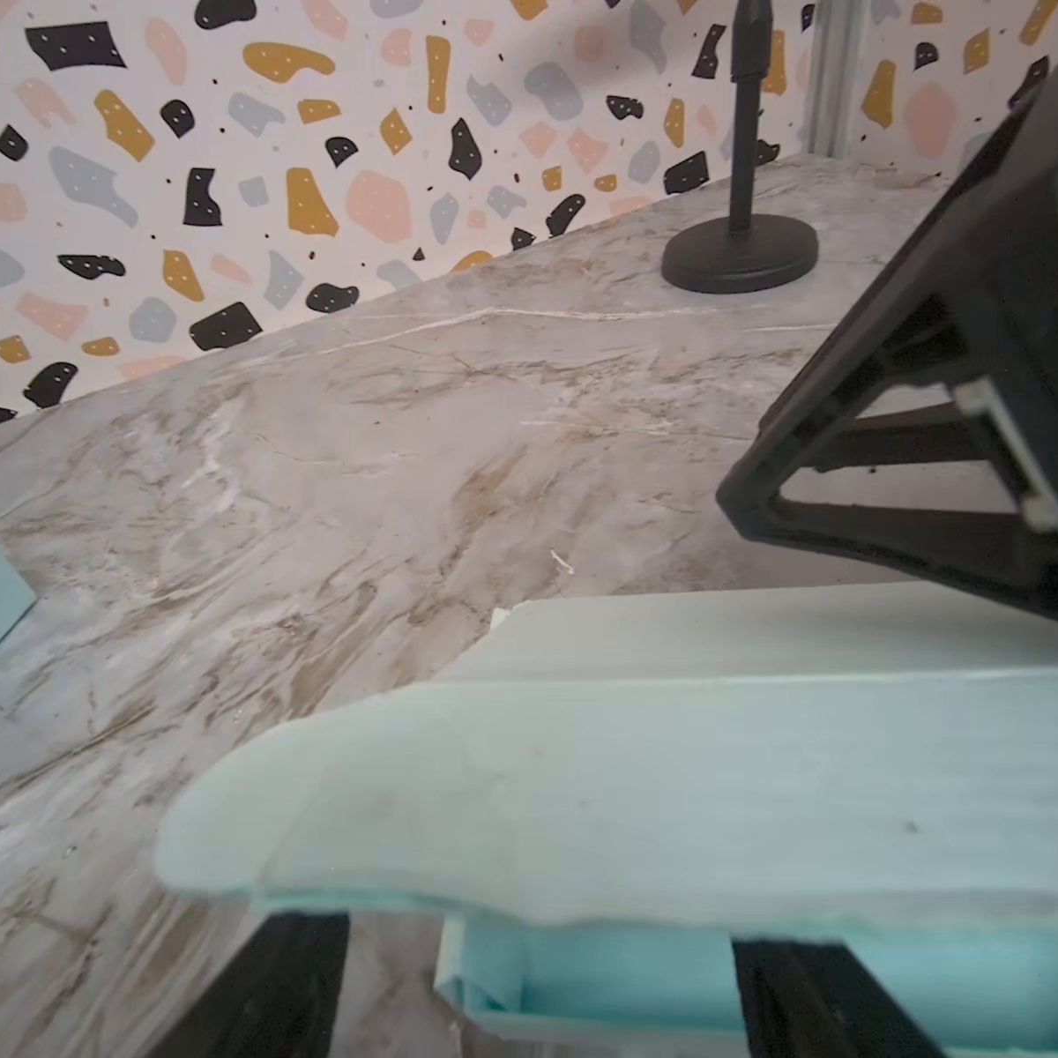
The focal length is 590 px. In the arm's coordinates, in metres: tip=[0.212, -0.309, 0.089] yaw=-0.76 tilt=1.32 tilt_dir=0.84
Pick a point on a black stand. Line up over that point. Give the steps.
Black stand: at (732, 255)
Where the gripper would land: (568, 1027)
Gap right in the picture ≈ 0.143 m
Gap up in the picture ≈ 0.420 m
Picture right, in the arm's axes = (cos(yaw), sin(yaw)) = (cos(-0.76), sin(-0.76)) = (0.725, -0.689)
Picture up, in the arm's axes = (-sin(yaw), cos(yaw)) = (0.689, 0.725)
Move = gap right × picture right + gap up × picture up = 0.143 × (0.725, -0.689) + 0.420 × (0.689, 0.725) = (0.393, 0.206) m
Target = tip + move = (0.212, -0.309) + (0.393, 0.206) = (0.605, -0.103) m
Distance to move = √(0.393² + 0.206²) = 0.444 m
Lined up already (within 0.02 m)? 0.444 ≥ 0.02, so no
